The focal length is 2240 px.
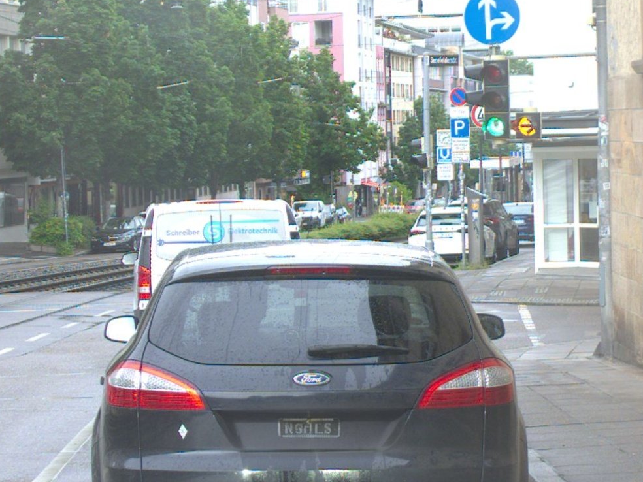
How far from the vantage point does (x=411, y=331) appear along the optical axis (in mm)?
8431

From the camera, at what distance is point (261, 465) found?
838 cm

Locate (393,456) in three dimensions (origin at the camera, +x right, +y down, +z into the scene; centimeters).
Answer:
(27, 80, 834)

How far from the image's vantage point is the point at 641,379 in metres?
19.9

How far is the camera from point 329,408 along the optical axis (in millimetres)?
8409

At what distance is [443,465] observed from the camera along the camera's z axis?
8.45m

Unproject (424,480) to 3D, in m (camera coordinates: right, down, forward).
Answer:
(0.39, 0.89, 8.39)

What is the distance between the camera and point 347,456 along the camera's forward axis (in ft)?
27.6

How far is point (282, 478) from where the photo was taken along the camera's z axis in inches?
330

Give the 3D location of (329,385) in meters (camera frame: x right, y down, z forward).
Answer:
(0.03, 0.54, 8.37)

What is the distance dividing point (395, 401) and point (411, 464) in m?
0.25

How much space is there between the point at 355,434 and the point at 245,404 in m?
0.43

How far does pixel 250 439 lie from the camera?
839 cm

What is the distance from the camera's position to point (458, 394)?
8.45m
